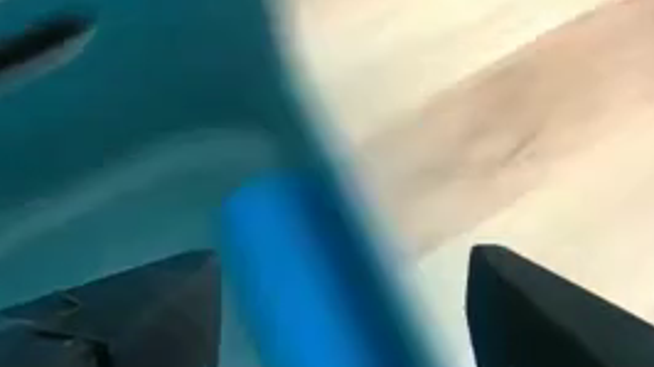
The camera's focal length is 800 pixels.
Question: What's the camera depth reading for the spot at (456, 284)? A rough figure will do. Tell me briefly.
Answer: It's 23 centimetres away.

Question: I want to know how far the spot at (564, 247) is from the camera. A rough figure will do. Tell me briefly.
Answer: The depth is 23 centimetres.

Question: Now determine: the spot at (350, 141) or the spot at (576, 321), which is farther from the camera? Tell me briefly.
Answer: The spot at (350, 141), by depth.

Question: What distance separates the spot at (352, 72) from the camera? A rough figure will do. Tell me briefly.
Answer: 27 centimetres, roughly.

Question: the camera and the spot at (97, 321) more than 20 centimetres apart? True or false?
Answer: false

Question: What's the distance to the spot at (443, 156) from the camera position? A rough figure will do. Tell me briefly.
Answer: I'd estimate 25 centimetres.

